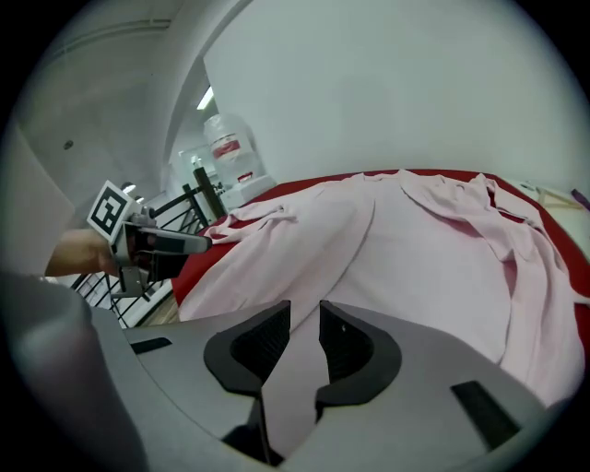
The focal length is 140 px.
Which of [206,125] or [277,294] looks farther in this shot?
[206,125]

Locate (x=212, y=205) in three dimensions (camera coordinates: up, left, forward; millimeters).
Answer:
(455, 1376, 1935)

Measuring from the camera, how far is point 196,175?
1676mm

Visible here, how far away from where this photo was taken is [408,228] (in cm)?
19.3

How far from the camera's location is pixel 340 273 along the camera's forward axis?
16.6 cm

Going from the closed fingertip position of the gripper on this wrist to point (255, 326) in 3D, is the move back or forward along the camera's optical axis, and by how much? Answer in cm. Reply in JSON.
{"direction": "back", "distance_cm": 3.8}

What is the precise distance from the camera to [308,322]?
0.417ft

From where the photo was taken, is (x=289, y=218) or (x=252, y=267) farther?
(x=289, y=218)

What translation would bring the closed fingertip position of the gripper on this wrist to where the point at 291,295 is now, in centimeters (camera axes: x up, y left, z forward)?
(-2.0, 0.4, 5.2)

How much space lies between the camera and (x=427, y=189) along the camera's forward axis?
25.4 cm

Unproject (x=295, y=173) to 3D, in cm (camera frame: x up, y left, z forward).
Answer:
(37.7, 3.5, 82.7)

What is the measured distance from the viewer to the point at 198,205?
1923 millimetres

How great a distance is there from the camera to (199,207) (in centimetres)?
194.6

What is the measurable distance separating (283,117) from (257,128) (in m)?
0.225

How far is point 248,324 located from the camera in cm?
7.1

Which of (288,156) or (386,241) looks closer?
(386,241)

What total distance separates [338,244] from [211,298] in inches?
8.35

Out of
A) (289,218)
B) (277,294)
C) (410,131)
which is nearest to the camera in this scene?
(277,294)

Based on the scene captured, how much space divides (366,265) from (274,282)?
4.80 inches

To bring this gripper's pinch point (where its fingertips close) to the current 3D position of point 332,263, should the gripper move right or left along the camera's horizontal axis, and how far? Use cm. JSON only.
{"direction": "right", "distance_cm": 4.9}

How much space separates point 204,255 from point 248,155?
71.1 centimetres

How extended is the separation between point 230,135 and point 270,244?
0.804 meters

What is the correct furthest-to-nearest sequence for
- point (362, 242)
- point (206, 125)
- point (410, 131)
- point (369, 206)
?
point (206, 125)
point (410, 131)
point (369, 206)
point (362, 242)

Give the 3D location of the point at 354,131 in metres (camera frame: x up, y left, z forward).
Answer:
(0.468, -0.243, 0.527)

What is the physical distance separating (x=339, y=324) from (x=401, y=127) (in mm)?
712

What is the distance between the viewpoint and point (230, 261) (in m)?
0.243

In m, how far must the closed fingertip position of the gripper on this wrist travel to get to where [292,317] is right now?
0.046
